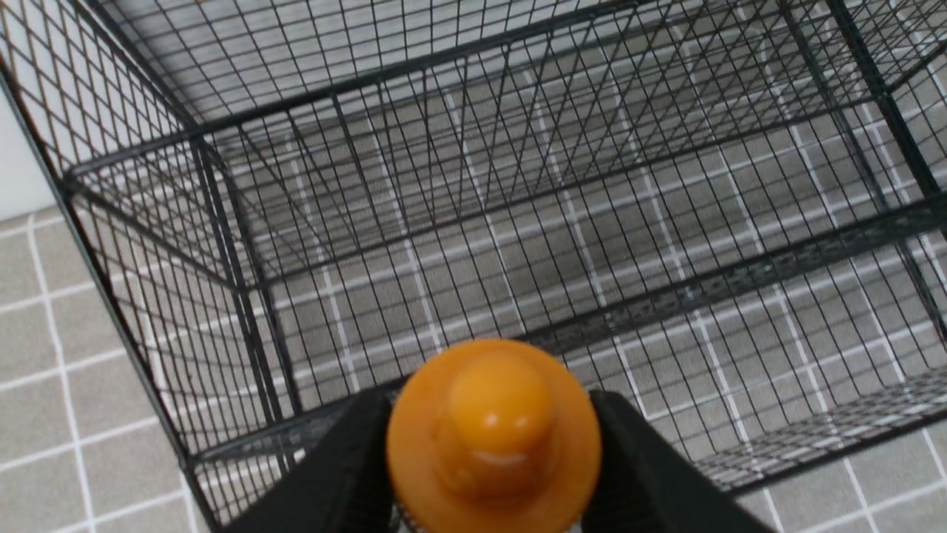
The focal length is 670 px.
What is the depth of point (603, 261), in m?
0.38
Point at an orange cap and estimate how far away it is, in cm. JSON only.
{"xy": [494, 443], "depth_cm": 8.2}
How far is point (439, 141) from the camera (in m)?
0.39
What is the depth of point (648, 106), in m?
0.40
